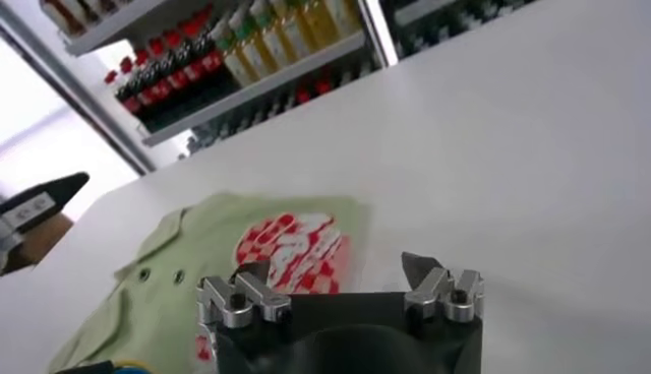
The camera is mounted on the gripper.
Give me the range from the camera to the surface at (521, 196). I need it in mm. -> 241 mm.
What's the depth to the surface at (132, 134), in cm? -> 205.4 cm.
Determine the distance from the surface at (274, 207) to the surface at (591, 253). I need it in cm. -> 28.2 cm.
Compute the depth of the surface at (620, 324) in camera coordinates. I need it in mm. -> 166 mm.
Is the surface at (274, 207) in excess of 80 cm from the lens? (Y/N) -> N.
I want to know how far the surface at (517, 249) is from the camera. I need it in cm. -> 21.5 cm.
